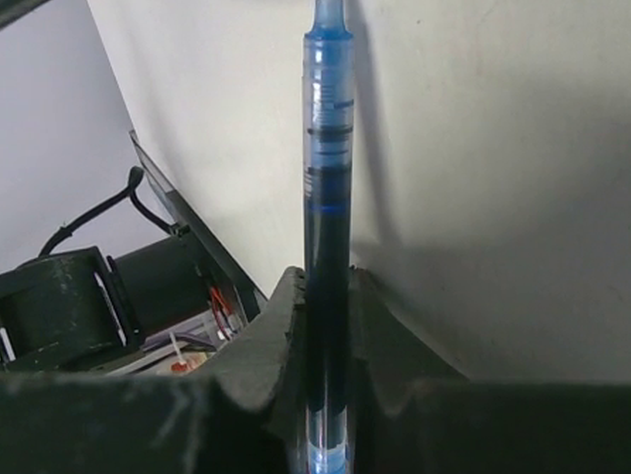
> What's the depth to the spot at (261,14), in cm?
About 14.1 cm from the camera.
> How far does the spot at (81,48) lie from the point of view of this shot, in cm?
Looks like 60.8 cm.
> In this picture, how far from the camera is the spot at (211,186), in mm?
It's about 303 mm away.
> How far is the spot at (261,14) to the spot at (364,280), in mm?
Just about 73 mm.
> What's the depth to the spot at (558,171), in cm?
The spot at (558,171) sits about 7.0 cm away.
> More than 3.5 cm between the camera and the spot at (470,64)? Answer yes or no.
yes
